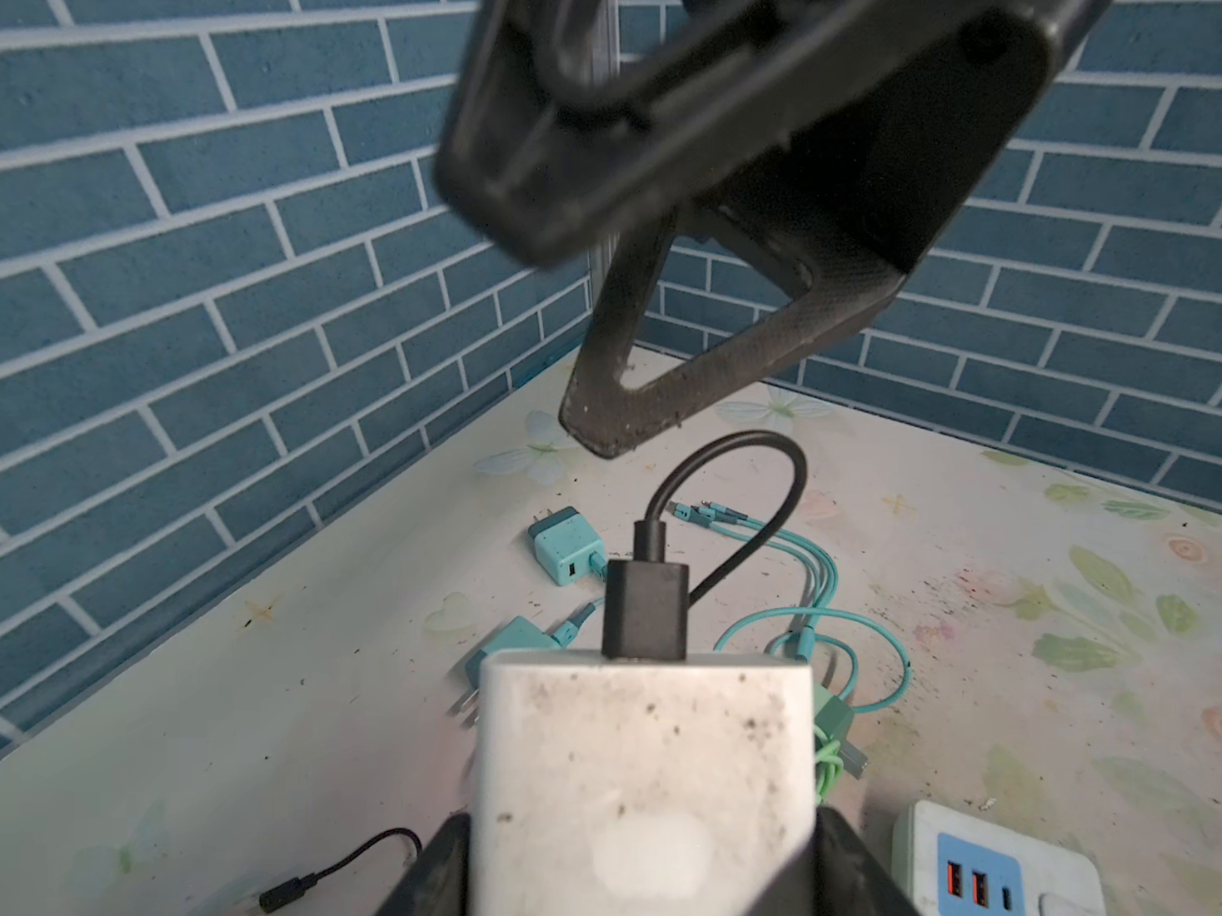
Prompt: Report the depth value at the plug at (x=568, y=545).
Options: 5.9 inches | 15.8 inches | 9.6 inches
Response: 15.8 inches

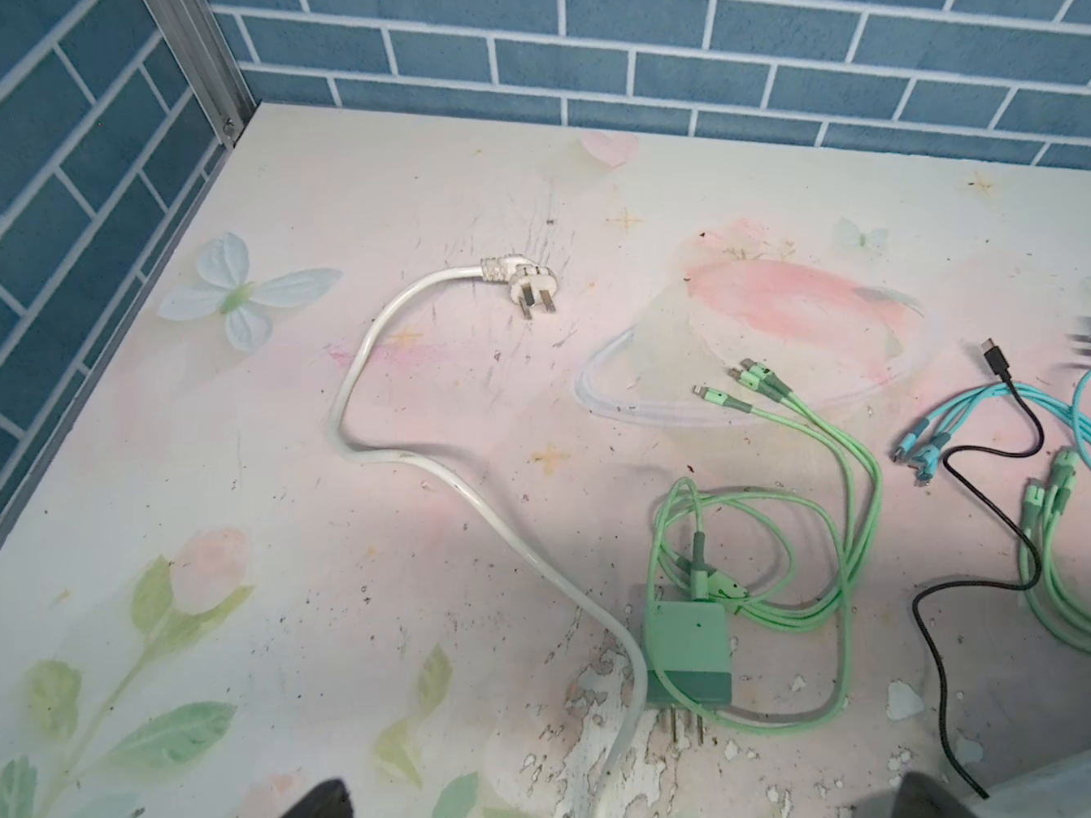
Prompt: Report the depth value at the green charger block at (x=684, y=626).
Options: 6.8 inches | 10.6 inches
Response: 10.6 inches

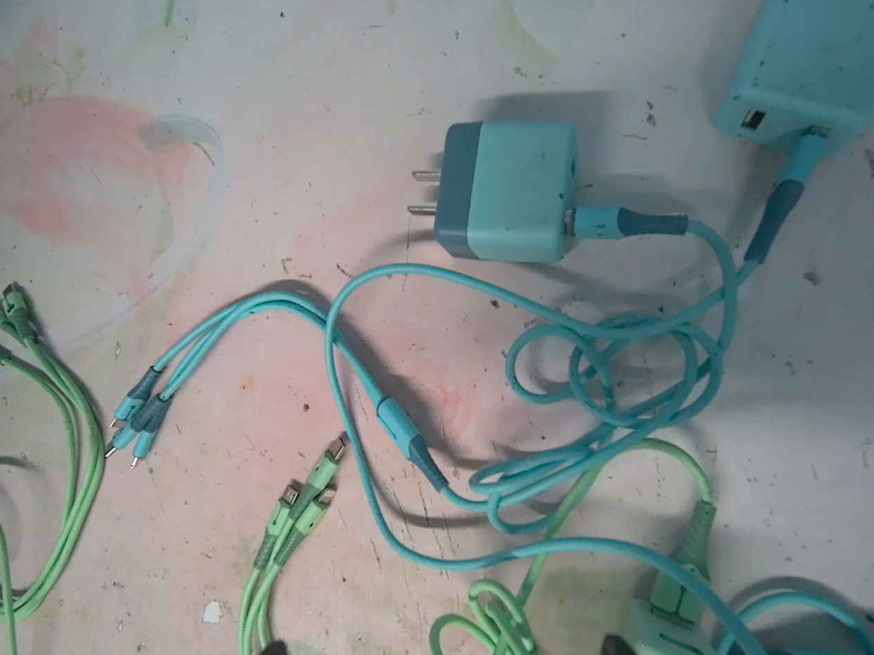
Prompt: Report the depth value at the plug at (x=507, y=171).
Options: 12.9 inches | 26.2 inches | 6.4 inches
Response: 6.4 inches

